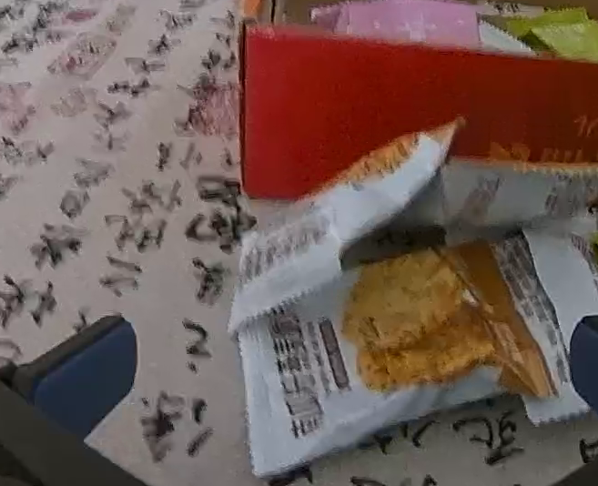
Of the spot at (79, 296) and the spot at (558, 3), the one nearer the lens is the spot at (79, 296).
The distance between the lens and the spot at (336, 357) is 0.177 m.
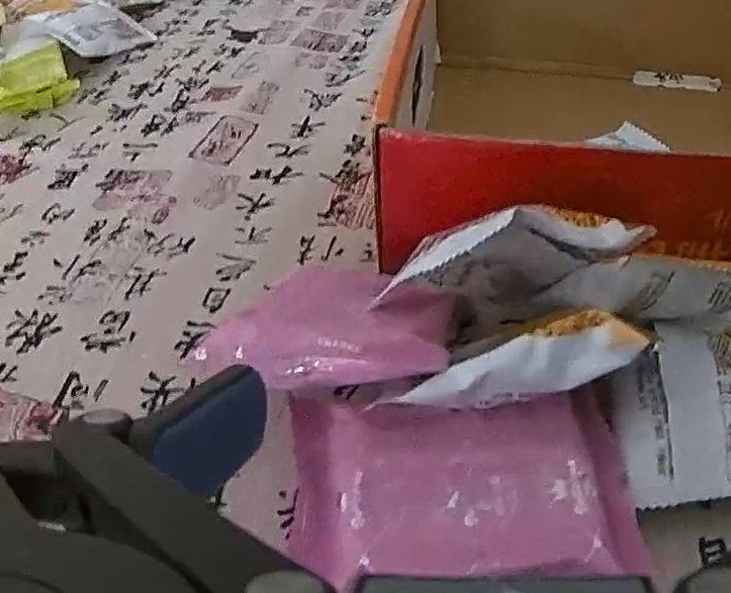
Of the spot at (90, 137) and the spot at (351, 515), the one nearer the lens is the spot at (351, 515).
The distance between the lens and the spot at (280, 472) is 0.222 m.
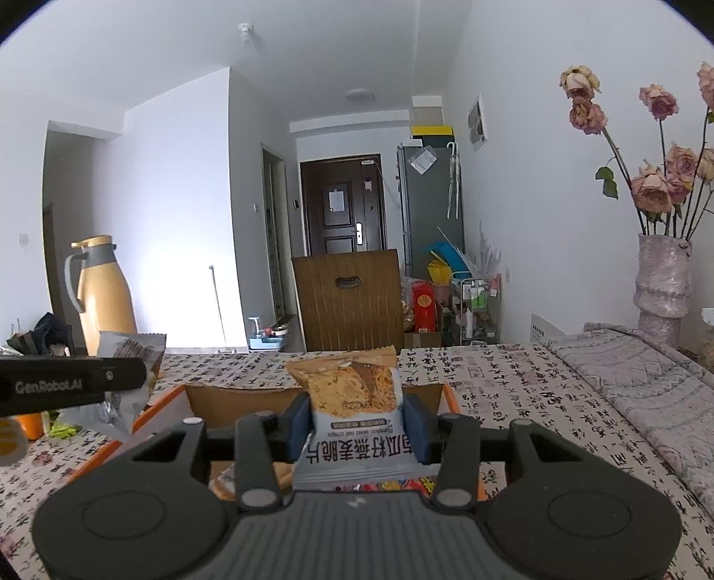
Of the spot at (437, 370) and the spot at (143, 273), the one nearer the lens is the spot at (437, 370).
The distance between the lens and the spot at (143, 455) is 0.065 m.
